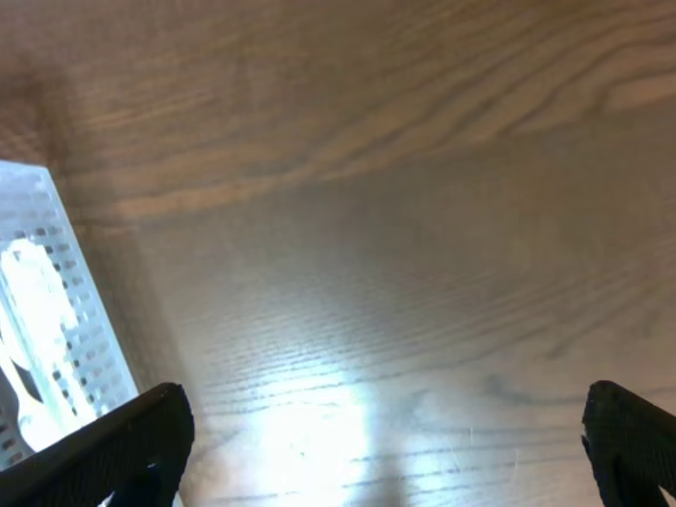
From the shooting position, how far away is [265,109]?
0.346 meters

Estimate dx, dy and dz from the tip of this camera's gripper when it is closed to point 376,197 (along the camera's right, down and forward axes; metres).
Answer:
(0.022, -0.077, 0.252)

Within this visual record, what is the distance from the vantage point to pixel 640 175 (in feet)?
1.057

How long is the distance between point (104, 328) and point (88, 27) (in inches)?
8.96

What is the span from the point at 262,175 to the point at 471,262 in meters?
0.173

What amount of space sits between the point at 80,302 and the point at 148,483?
0.313 metres

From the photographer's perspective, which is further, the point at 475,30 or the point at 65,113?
the point at 65,113

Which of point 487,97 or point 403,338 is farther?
point 403,338

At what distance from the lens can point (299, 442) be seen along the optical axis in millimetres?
384

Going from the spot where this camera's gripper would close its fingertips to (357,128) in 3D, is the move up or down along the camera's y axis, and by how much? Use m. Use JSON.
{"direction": "up", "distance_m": 0.127}

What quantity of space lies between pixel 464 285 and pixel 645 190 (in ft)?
0.505

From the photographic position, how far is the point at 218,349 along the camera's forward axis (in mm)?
379

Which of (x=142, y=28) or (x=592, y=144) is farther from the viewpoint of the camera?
(x=142, y=28)

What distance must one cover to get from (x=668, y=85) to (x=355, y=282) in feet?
0.899

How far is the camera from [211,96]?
34.9 centimetres

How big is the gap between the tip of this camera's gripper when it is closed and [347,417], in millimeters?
299

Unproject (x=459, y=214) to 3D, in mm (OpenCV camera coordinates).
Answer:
(93, -29, 342)

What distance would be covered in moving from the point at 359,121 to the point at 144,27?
0.172 metres

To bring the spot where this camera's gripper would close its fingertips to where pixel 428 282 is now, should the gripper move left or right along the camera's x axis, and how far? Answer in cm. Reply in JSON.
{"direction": "right", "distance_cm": 6.3}

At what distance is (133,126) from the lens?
359 mm

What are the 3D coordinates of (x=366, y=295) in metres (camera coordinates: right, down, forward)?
(0.023, 0.033, 0.359)

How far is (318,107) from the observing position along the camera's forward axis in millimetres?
342

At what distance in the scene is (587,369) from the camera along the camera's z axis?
348mm

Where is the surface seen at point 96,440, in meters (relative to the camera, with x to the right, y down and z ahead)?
(-0.036, 0.028, 0.072)

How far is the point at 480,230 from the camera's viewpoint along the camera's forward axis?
34.2cm
